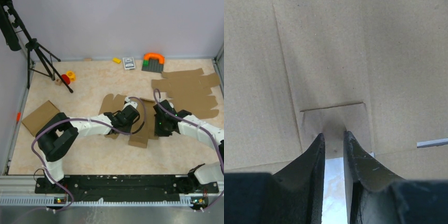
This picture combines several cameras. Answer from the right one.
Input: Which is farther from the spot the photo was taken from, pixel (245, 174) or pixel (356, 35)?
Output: pixel (356, 35)
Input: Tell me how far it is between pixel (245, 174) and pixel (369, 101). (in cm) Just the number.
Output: 12
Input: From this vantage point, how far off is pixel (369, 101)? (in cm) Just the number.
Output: 15
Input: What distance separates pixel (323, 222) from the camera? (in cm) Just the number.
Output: 18
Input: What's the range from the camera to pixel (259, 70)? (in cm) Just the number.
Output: 14
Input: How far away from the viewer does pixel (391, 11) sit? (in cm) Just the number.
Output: 13
